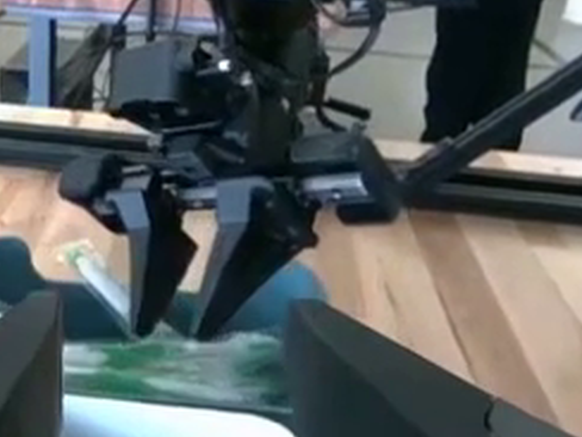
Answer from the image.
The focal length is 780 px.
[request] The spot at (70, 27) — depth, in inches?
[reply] 83.1 inches
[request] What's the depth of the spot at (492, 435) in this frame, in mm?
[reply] 73 millimetres
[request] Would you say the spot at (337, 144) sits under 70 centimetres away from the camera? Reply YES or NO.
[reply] YES
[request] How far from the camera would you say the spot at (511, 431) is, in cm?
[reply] 7.4 centimetres
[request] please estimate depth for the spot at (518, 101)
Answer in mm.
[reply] 756 millimetres
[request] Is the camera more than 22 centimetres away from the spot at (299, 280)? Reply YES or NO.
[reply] YES
